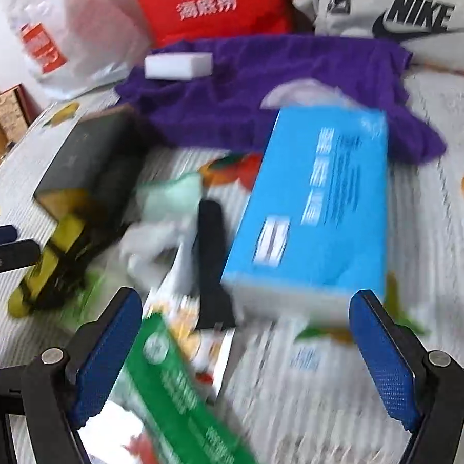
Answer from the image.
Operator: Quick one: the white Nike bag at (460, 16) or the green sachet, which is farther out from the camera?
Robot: The white Nike bag
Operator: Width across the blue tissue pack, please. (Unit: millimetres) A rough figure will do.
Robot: 84 millimetres
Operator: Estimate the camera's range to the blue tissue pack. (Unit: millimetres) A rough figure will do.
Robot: 167 millimetres
